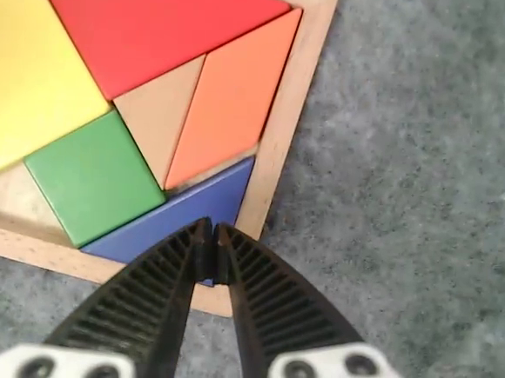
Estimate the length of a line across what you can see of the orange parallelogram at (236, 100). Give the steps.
Actual size ≈ 2.6 cm
Opposite edges: (197, 87), (268, 111)
Size in the image = √((268 − 197)² + (111 − 87)²) = 75 px
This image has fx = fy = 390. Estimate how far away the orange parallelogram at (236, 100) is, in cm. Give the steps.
Depth = focal length × actual size / size in the image = 390 × 2.6 / 75 = 13.5 cm
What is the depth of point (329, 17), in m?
0.133
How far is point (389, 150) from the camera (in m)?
0.148
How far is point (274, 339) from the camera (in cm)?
8.1
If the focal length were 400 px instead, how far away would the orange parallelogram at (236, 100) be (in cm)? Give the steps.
Depth = focal length × actual size / size in the image = 400 × 2.6 / 75 = 13.9 cm
